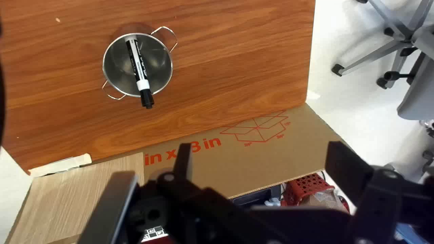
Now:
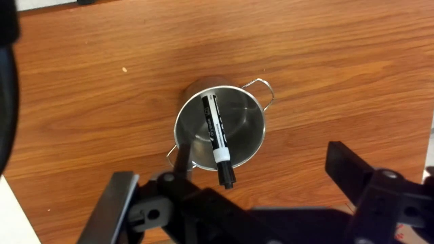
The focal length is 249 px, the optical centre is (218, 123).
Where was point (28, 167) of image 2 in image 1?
out of view
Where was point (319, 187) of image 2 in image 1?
[230, 107]
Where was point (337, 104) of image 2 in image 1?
[237, 43]
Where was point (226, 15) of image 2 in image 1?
out of view
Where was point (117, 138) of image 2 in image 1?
[63, 77]
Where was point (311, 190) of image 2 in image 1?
[225, 110]
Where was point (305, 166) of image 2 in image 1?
[218, 92]
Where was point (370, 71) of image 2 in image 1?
[259, 16]
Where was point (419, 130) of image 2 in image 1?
[301, 61]
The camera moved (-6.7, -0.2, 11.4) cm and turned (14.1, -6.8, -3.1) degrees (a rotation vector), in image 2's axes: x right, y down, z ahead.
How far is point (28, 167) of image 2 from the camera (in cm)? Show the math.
Same point in image 1: out of view, so can't triangulate
Depth ≈ 32.0 cm
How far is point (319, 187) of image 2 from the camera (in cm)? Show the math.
Same point in image 1: (230, 107)
Lens distortion: small
With the camera's turn undone = (230, 107) rotated by (-14.1, 6.8, 3.1) degrees = (260, 171)
Disparity in x = 260 - 319 = -59 px
Pixels from centre = 260 - 218 = 42 px
Depth = (focal length · move right - pixels from centre · move ahead) / disparity = (249 · (-6.7) - 42 · 11.4) / (-59) = (-1668.3 - 478.8) / (-59) = -2147.1 / (-59) = 36.4 cm
